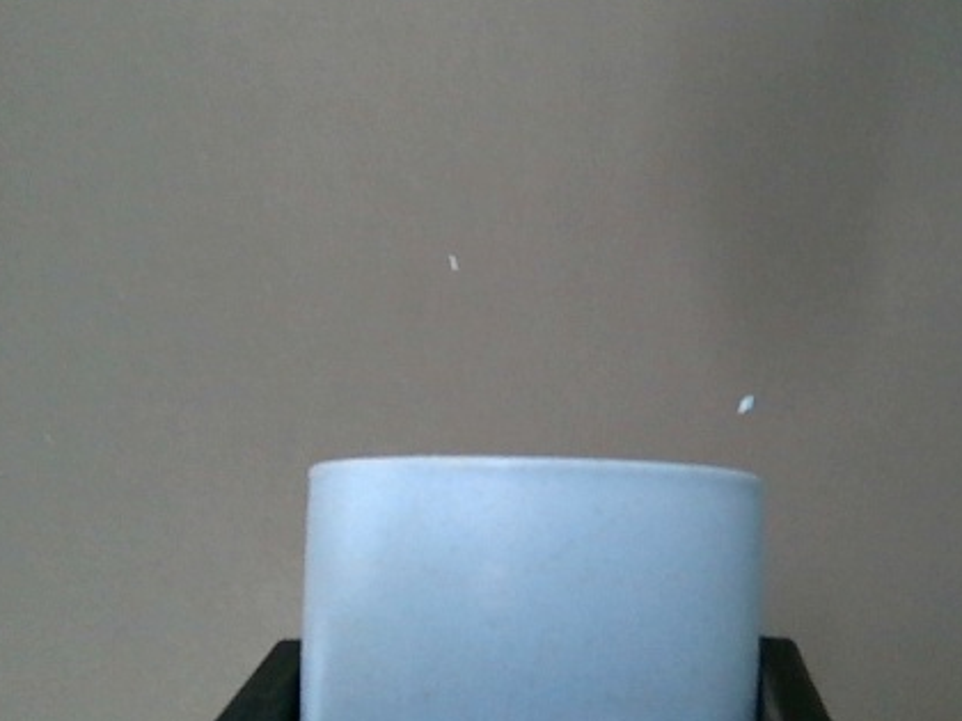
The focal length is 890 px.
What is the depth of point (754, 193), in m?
0.411
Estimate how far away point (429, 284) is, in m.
0.411
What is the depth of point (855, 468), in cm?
42.4
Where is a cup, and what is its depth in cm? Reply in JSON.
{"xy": [532, 632], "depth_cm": 11.8}
